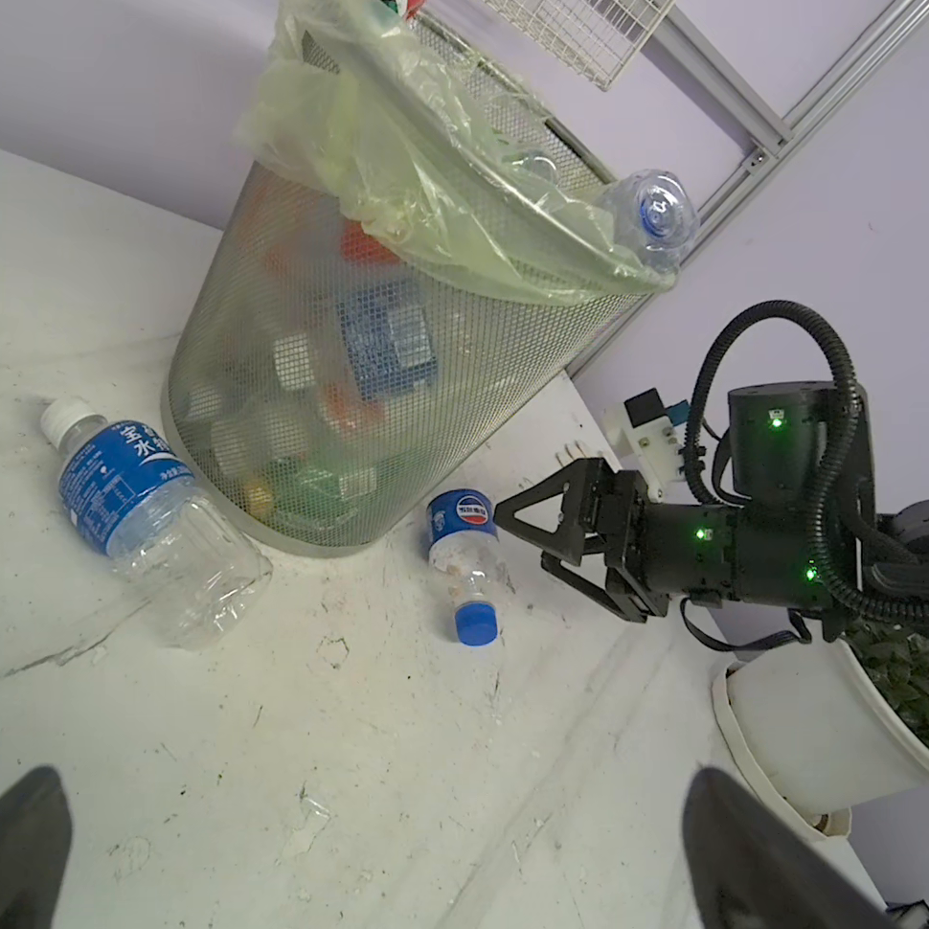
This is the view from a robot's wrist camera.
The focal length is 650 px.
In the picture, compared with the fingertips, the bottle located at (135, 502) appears higher.
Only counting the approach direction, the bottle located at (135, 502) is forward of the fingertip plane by 24.1 cm.
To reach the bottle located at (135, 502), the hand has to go left.
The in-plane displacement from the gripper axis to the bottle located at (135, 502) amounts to 13.1 cm to the left and 9.9 cm down.
